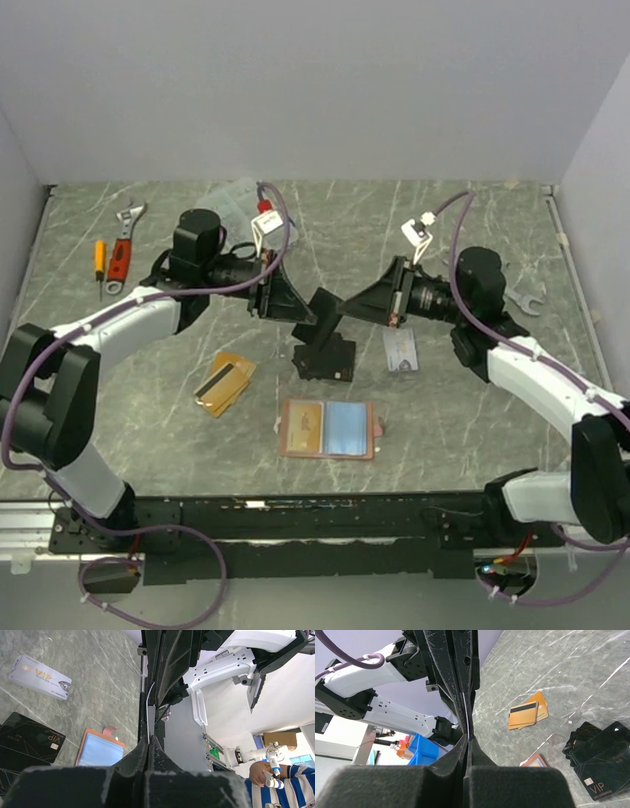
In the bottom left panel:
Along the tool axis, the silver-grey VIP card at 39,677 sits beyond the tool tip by 0.158 meters.
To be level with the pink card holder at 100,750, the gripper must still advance 0.083 meters.
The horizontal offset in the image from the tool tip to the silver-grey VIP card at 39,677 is 0.208 meters left.
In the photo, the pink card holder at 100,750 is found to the left of the gripper.
